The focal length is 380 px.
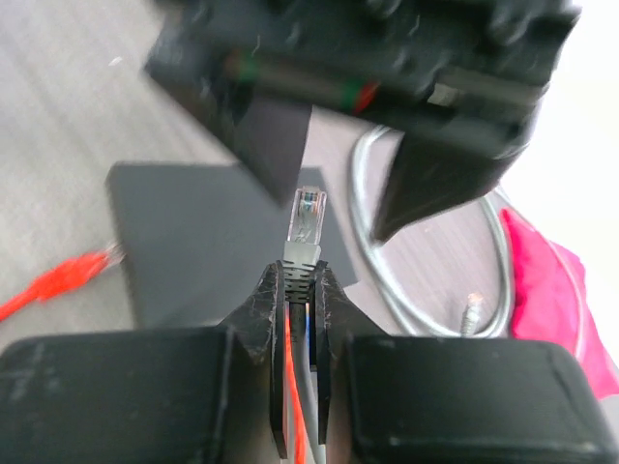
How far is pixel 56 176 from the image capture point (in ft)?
0.693

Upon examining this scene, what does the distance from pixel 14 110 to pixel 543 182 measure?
2.188 ft

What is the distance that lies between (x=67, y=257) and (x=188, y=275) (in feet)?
0.208

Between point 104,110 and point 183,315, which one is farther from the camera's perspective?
point 104,110

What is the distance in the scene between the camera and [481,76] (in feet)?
0.207

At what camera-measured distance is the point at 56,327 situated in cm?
18.7

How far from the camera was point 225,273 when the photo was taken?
0.224m

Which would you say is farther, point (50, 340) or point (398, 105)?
point (398, 105)

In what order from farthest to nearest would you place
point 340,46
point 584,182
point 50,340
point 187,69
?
point 584,182
point 187,69
point 340,46
point 50,340

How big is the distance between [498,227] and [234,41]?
50.7 centimetres

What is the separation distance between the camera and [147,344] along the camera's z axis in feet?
0.111

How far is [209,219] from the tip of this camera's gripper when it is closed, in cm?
10.4

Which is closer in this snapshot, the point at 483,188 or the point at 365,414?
the point at 365,414

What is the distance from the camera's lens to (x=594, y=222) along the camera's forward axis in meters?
0.584

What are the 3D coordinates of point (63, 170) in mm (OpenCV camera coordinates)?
(-141, -35, 214)

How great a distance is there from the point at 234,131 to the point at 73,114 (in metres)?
0.176

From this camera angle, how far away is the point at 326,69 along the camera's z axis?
0.068 metres

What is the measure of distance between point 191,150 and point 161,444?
261 millimetres

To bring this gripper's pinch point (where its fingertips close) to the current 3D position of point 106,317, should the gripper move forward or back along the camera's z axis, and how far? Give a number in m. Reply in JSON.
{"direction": "forward", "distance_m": 0.052}

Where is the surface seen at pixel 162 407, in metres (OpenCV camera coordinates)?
(-0.012, 0.014, 0.031)

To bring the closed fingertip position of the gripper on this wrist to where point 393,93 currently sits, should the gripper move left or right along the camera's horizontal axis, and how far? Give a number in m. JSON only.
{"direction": "right", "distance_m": 0.018}

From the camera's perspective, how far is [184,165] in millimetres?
234

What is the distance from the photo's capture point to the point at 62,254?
20.0cm

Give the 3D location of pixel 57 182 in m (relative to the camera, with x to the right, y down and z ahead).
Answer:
(-0.142, -0.028, 0.210)

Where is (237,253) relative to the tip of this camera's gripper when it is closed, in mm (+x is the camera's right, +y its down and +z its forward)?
(-42, -4, 84)

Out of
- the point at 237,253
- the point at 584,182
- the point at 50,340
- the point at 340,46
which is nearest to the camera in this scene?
the point at 50,340
